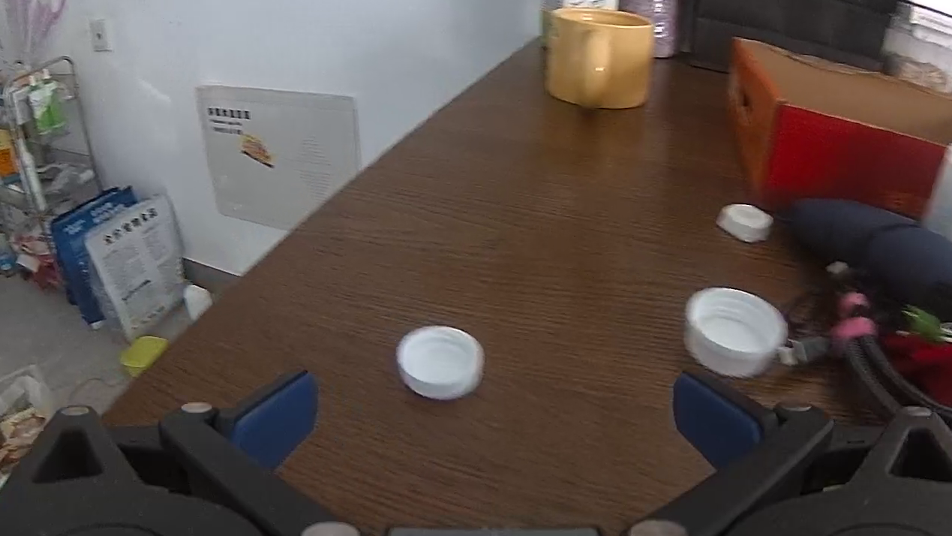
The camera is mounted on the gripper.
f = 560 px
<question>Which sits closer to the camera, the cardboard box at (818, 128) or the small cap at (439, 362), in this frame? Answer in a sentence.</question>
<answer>When the cardboard box at (818, 128) and the small cap at (439, 362) are compared by distance to the camera, the closer is the small cap.</answer>
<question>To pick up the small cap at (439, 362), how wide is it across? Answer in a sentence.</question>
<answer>The span of the small cap at (439, 362) from edge to edge is 3.1 centimetres.</answer>
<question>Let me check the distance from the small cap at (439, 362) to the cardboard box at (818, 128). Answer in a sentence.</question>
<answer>A straight line from the small cap at (439, 362) to the cardboard box at (818, 128) would be 24.9 centimetres long.</answer>
